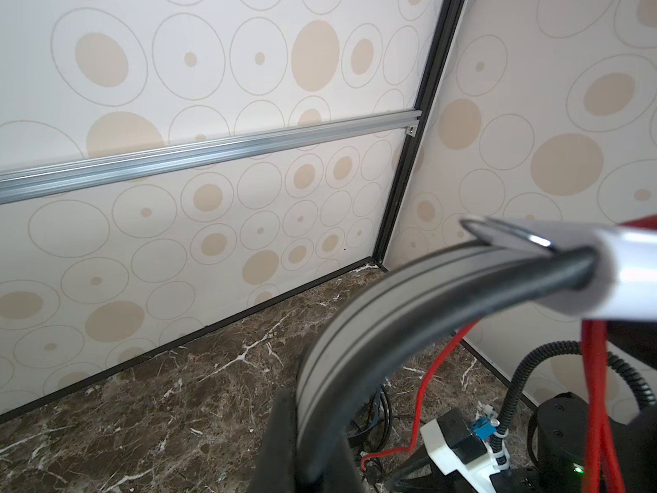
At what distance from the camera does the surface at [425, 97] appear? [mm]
724 mm
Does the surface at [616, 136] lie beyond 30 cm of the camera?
Yes
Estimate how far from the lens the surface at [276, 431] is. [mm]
70 mm
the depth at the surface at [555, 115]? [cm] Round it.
56 cm
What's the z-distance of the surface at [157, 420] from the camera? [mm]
533 mm
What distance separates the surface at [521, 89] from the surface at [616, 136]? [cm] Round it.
17 cm
